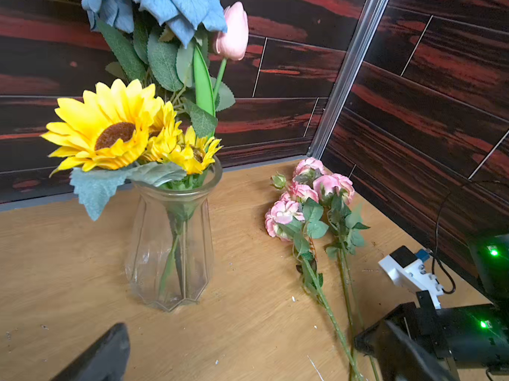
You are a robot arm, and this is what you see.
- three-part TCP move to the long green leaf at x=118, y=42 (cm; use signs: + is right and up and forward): -10.9, +9.8, +18.0
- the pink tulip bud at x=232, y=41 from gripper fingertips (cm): 22.7
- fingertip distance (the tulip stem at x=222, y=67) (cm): 22.7
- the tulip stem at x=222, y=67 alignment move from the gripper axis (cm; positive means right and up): -2.4, +8.0
